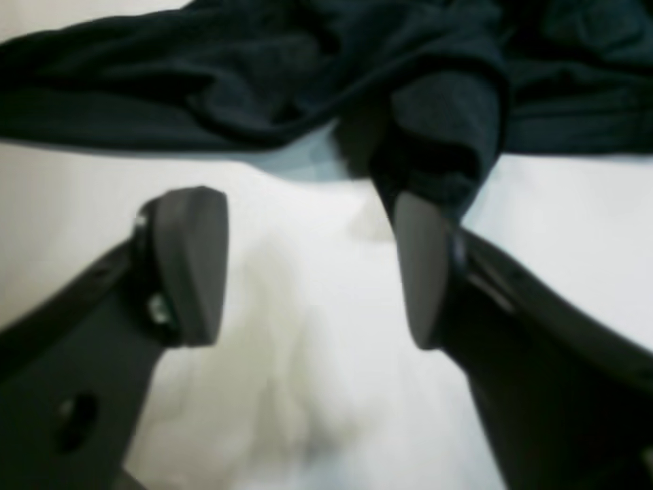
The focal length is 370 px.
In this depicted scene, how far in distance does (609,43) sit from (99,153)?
0.307m

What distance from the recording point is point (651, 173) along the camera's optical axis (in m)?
0.171

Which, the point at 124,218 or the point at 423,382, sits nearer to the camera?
the point at 423,382

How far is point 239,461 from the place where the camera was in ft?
0.556

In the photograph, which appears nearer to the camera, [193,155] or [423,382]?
[423,382]

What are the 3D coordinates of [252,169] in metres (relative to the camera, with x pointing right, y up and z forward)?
(-0.044, 0.045, 0.218)

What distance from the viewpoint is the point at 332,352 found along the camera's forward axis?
0.178 meters

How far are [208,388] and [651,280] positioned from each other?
0.664ft

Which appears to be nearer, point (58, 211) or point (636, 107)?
point (636, 107)

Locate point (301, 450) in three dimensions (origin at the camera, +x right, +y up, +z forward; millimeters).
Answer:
(-11, -93, 167)

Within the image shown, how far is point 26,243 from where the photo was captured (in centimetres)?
24.4

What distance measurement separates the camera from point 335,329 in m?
0.181

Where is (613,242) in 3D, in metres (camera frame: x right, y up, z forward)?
(0.123, 0.001, 0.165)

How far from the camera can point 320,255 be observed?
194 millimetres

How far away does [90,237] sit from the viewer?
23.3 cm

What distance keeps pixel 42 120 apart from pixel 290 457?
0.293 m

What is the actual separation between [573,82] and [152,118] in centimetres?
24.6

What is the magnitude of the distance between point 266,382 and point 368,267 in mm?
75

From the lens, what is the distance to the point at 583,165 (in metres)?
0.178

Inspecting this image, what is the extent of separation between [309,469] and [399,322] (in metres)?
0.076

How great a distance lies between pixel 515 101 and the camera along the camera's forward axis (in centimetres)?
19.4
